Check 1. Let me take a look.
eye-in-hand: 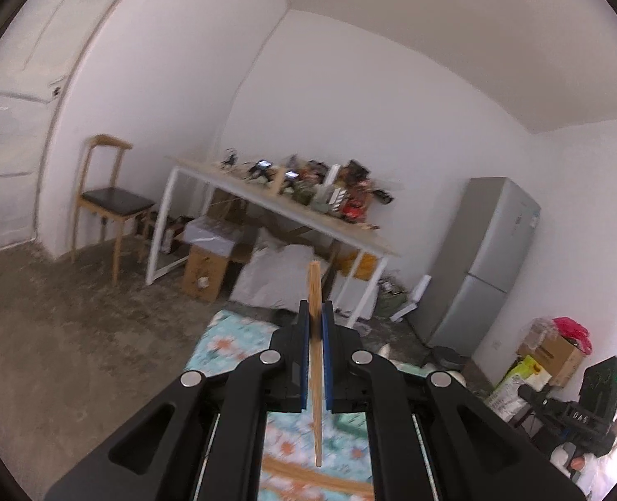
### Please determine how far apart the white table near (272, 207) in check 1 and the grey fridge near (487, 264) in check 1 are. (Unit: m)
1.81 m

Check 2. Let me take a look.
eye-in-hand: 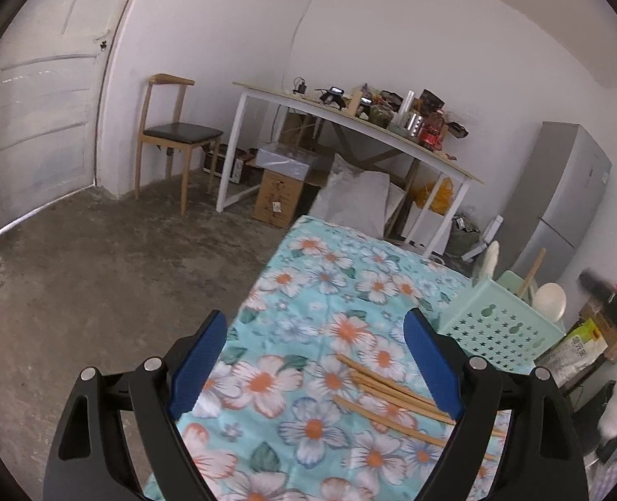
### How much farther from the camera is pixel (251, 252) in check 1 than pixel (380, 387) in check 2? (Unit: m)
1.33 m

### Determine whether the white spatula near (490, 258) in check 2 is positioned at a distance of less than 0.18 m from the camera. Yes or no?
No

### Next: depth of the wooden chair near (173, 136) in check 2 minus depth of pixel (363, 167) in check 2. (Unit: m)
-0.82 m

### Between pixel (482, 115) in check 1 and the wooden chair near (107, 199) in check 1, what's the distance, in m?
3.39 m

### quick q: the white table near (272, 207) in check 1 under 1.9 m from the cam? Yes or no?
Yes

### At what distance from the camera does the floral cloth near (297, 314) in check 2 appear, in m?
0.30 m

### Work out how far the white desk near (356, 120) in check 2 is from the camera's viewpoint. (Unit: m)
0.93 m

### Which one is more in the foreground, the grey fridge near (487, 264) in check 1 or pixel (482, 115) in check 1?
The grey fridge near (487, 264) in check 1

